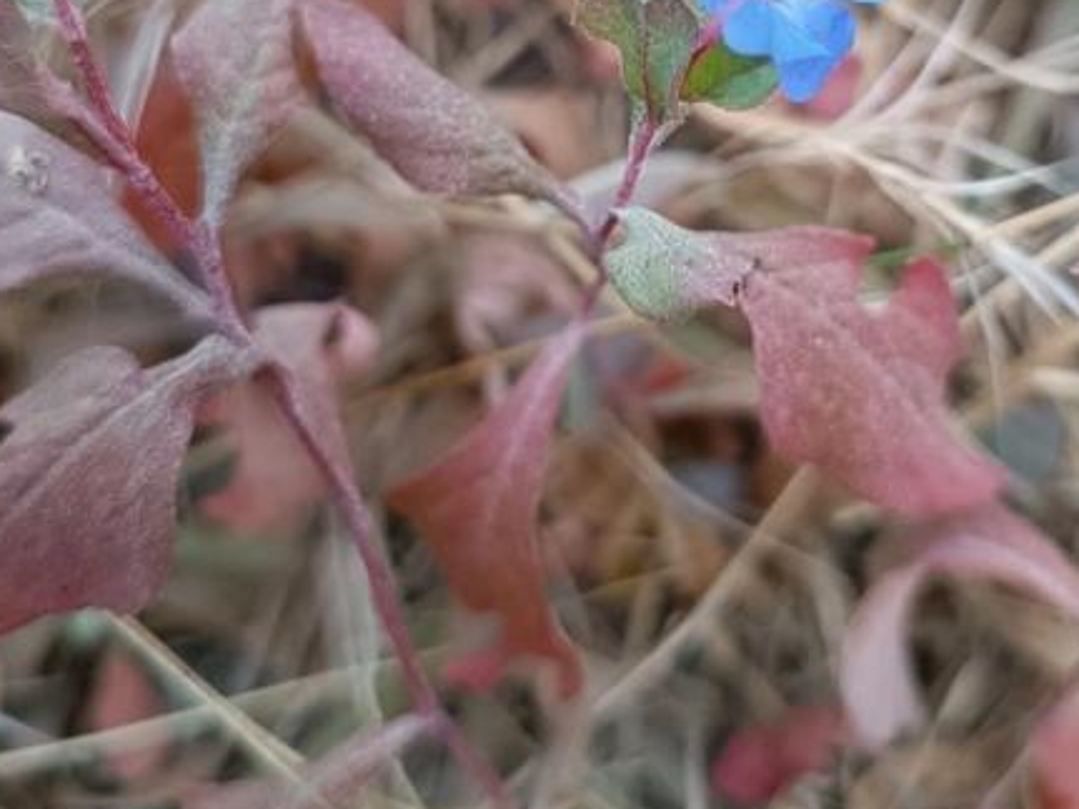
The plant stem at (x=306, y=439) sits 269 mm from the camera.
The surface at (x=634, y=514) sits 331 mm from the camera.
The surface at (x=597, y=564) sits 332 mm from the camera.
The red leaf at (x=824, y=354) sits 268 mm from the camera.
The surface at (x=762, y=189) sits 338 mm from the camera.
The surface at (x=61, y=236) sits 257 mm from the camera.
